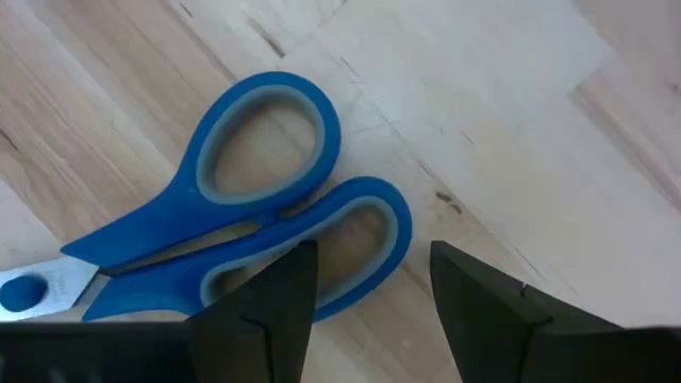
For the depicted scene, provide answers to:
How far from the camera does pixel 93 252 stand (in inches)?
4.21

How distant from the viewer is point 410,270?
11.2 cm

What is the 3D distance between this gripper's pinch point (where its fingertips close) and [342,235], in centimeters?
1.2

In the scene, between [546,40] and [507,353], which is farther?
[546,40]

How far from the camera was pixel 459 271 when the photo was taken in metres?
0.084

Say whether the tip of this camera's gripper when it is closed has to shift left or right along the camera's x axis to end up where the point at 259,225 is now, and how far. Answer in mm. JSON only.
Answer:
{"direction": "left", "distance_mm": 36}

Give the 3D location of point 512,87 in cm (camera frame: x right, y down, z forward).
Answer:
(5.5, -3.4, 11.1)

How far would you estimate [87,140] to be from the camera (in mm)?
110

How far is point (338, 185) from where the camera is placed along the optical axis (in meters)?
0.107

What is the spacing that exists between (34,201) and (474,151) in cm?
14.3

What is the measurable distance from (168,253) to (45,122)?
58mm

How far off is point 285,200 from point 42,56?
0.091m

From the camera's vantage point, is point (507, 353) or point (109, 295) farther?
point (109, 295)

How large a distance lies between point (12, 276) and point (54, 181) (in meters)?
0.033

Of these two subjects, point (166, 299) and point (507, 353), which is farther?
point (166, 299)

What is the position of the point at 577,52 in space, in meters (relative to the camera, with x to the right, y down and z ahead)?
(0.077, -0.046, 0.111)

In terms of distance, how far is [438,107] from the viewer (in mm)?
111

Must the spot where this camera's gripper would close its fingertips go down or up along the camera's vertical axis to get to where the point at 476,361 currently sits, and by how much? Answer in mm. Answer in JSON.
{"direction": "down", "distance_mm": 19}

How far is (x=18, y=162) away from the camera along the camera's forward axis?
110 mm

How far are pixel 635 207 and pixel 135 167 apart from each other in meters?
0.164

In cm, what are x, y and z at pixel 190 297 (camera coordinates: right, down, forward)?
(-4.6, 3.1, 10.4)

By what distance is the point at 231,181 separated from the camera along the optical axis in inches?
4.36

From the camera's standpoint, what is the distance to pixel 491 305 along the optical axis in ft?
0.232

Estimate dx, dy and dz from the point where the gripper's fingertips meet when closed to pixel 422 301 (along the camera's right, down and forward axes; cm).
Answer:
(1.6, 1.7, 0.3)

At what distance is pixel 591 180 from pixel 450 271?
6.3 centimetres
